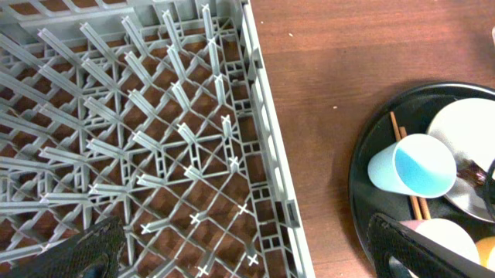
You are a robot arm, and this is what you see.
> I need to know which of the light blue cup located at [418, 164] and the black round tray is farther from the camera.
black round tray
